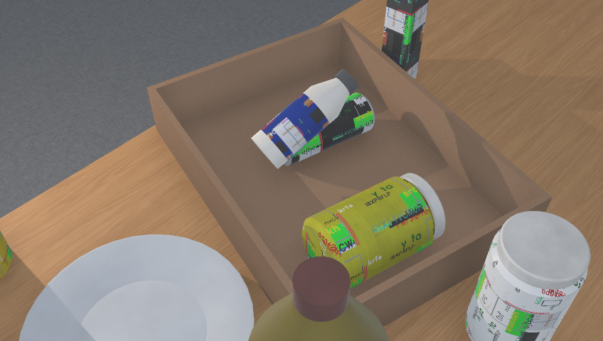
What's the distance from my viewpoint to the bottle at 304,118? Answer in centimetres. 71.9
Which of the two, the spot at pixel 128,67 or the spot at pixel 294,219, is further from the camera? spot at pixel 128,67
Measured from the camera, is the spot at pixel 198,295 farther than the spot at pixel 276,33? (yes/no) no
